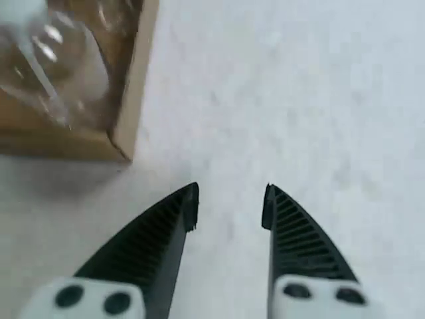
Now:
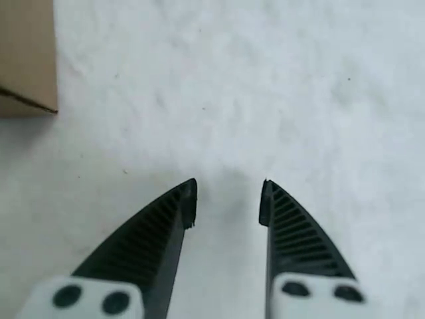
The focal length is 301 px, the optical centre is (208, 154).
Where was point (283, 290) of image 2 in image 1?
on the gripper
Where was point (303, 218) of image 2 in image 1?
on the gripper
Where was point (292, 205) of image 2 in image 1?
on the gripper
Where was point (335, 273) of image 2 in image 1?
on the gripper
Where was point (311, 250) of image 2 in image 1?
on the gripper
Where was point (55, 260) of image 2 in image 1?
hidden
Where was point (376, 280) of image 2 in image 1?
out of view
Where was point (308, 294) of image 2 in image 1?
on the gripper
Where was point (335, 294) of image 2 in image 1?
on the gripper
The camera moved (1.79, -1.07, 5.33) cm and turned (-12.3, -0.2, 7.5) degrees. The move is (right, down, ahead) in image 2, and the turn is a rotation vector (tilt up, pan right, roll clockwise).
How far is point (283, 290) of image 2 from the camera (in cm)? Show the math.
In image 1: it moves with the camera, so can't triangulate
Estimated depth ≈ 8.3 cm
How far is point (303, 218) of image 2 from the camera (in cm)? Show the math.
In image 1: it moves with the camera, so can't triangulate
Estimated depth ≈ 11.2 cm
